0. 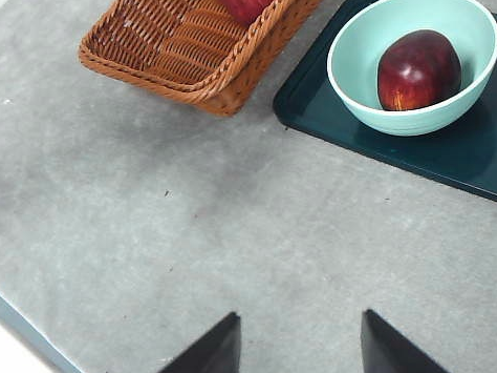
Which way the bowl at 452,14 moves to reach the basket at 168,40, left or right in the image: left.
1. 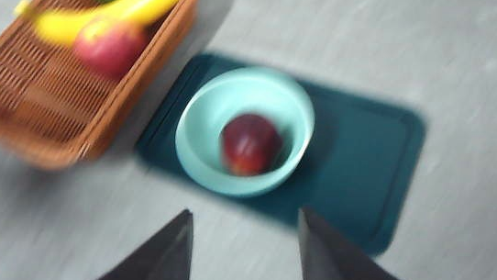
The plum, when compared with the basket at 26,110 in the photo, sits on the right.
